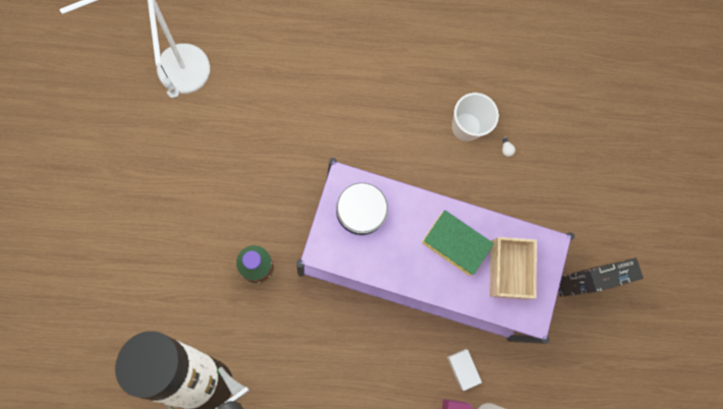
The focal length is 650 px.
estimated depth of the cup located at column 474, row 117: 1.35 m
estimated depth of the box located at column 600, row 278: 1.14 m
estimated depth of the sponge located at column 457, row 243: 1.07 m
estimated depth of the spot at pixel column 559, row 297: 1.30 m
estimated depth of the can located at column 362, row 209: 1.06 m
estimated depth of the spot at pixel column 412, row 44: 1.37 m
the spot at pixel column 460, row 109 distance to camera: 1.32 m
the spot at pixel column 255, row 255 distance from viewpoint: 1.12 m
